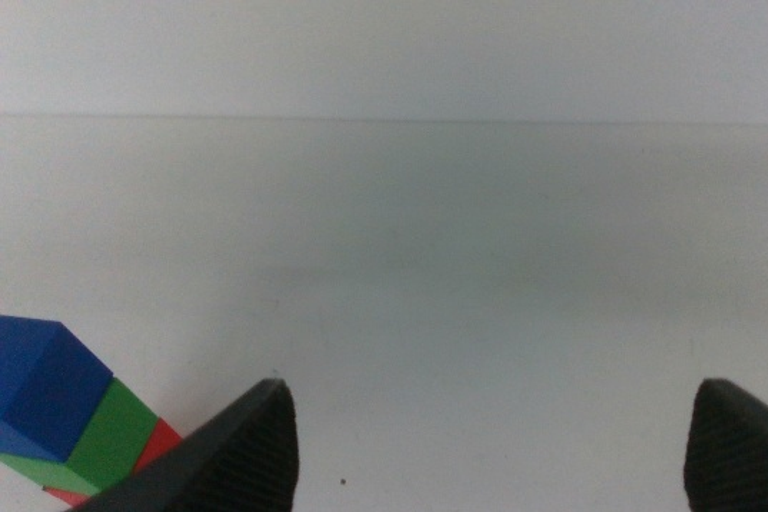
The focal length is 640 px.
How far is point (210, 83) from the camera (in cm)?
61.9
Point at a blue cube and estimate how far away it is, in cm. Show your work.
Pixel: (55, 378)
Opposite edges: (56, 322), (56, 461)
Apparent span = 461 − 322 = 139 px
Actual span ≈ 6.7 cm
Depth = focal length × actual span / apparent span = 640 × 6.7 / 139 = 30.8 cm
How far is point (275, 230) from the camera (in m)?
0.55
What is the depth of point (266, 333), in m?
0.48
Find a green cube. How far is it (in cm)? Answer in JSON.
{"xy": [100, 462], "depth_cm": 34.0}
